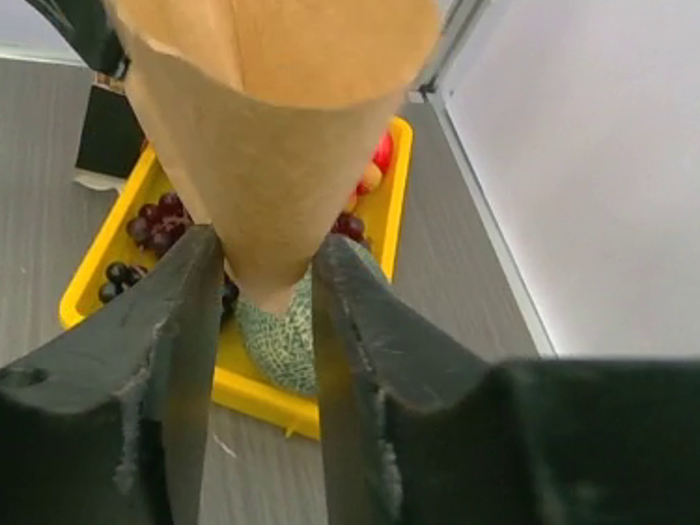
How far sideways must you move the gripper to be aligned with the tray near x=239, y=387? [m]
Left 0.025 meters
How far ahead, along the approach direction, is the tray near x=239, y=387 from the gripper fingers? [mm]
132 millimeters
